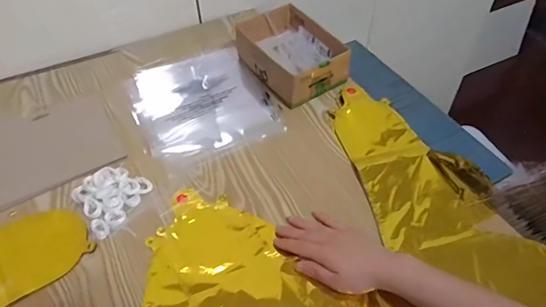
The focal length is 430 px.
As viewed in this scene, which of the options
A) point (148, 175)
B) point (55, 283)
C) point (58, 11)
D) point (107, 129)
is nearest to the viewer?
point (55, 283)

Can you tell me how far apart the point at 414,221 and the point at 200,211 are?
0.29m

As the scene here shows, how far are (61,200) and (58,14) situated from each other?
0.39m

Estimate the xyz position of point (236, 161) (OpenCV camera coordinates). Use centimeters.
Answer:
(-5.5, 1.2, 65.2)

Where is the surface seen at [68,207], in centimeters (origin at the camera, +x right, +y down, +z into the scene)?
(-28.5, 7.6, 59.4)

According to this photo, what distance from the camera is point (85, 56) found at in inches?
33.44

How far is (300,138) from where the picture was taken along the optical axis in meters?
0.68

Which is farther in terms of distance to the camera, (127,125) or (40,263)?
(127,125)

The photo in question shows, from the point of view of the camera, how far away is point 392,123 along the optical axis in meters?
0.70

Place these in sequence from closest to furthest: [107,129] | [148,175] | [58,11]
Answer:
1. [148,175]
2. [107,129]
3. [58,11]

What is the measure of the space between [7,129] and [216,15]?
460 millimetres

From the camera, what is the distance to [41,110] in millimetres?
723

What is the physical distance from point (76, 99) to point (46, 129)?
7.7 centimetres

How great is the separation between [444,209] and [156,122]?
1.514 feet

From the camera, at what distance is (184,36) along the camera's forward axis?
905mm

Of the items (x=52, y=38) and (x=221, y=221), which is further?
(x=52, y=38)

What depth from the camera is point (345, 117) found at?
701mm

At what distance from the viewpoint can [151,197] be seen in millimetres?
604

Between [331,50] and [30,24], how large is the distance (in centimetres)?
54.5

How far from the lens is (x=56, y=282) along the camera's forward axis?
0.53 m

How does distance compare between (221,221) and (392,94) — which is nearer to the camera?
(221,221)

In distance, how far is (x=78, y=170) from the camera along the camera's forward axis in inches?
25.44

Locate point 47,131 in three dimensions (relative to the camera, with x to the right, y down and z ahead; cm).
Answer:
(-36.6, -3.6, 69.3)
